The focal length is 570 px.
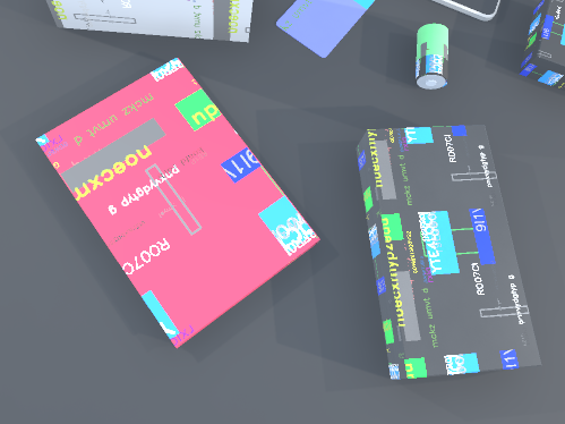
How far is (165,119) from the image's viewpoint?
44.1 centimetres

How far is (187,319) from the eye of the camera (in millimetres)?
401

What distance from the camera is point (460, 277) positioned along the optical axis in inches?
16.07

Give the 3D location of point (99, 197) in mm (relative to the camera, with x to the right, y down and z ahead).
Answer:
(-135, -11, 418)

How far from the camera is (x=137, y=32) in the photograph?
472 millimetres

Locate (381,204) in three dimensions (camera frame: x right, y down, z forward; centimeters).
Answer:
(7.1, -0.6, 41.6)

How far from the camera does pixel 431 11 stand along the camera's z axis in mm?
516

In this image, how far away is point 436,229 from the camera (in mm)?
416

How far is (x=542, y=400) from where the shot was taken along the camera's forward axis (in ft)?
1.41

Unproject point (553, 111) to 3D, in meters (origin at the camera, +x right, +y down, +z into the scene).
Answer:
(0.234, -0.087, 0.501)

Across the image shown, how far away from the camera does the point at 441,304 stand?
0.40m

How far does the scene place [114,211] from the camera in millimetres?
416
